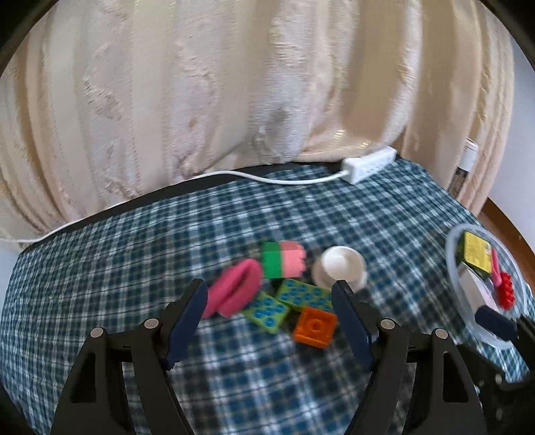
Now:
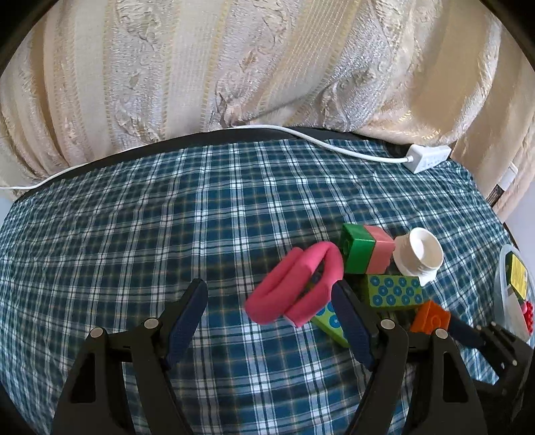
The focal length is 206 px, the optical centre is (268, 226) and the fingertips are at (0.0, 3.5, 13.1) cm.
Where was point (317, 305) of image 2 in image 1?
[241, 302]
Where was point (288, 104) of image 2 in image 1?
[232, 150]
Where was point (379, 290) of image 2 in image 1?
[290, 291]
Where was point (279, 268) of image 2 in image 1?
[216, 281]
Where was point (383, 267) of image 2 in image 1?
[297, 271]
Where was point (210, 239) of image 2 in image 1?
[176, 268]
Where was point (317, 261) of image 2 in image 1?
[240, 273]
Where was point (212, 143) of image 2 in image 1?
[177, 194]
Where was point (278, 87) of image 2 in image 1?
[218, 140]
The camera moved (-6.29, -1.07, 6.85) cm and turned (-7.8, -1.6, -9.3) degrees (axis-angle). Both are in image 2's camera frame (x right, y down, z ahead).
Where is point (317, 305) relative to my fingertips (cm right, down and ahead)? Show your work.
Match in image 1: (241, 302)
Lens distortion: too large to triangulate
Depth ≈ 12.4 cm
Right of the camera ≈ 3.2 cm
Down from the camera ≈ 5.1 cm
From the fingertips = (right, down, depth) − fingertips = (3.2, 5.1, 12.4) − (0.0, 3.5, 13.1) = (3.2, 1.6, -0.7) cm
If I closed now, would that point be between the fingertips? maybe
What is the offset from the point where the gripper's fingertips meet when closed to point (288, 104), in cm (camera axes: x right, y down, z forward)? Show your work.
Match in image 1: (232, 150)
Lens distortion: too large to triangulate
Depth ≈ 27.3 cm
Right of the camera ≈ 3.1 cm
Down from the camera ≈ -18.6 cm
From the fingertips = (right, down, depth) − fingertips = (3.1, -18.6, 27.3) − (0.0, 3.5, 13.1) = (3.1, -22.1, 14.2) cm
If I closed now, would that point be between the fingertips? no
